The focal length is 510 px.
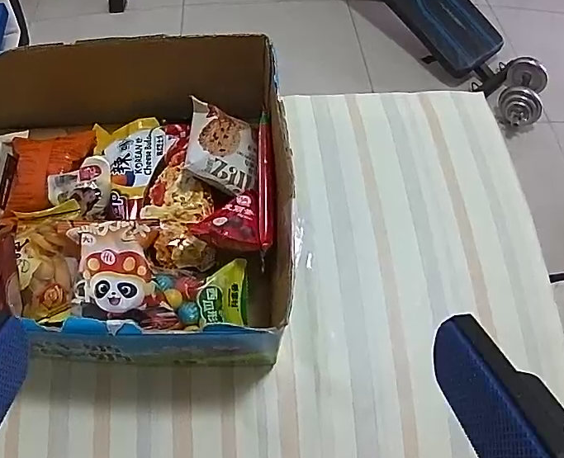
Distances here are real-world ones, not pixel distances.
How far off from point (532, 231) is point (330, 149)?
0.218 metres

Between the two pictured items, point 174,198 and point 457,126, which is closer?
point 174,198

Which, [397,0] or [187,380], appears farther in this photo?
[397,0]

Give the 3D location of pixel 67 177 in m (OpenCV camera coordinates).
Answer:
(-0.181, -0.042, 0.402)

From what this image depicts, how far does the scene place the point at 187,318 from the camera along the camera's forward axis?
0.368 metres

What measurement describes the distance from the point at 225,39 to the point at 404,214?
0.224m

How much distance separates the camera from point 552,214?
50.72 inches

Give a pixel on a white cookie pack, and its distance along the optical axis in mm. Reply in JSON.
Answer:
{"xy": [221, 141], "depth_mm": 419}

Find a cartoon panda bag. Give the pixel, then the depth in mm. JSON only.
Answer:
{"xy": [110, 273], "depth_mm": 346}

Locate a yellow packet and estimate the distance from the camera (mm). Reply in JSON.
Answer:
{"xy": [143, 158], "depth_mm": 422}

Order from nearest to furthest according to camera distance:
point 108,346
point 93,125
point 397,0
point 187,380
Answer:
1. point 108,346
2. point 187,380
3. point 93,125
4. point 397,0

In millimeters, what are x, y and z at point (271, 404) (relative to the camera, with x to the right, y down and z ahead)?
(-6, 137, 379)

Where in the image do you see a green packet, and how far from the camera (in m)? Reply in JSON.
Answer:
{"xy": [225, 298], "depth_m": 0.375}

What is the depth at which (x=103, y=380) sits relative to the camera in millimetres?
379

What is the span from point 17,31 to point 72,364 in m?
0.907

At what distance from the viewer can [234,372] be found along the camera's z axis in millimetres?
390

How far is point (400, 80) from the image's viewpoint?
59.14 inches

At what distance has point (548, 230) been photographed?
126.7 cm

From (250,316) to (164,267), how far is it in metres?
0.077

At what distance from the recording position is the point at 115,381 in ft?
1.245

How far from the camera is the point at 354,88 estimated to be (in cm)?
147.7
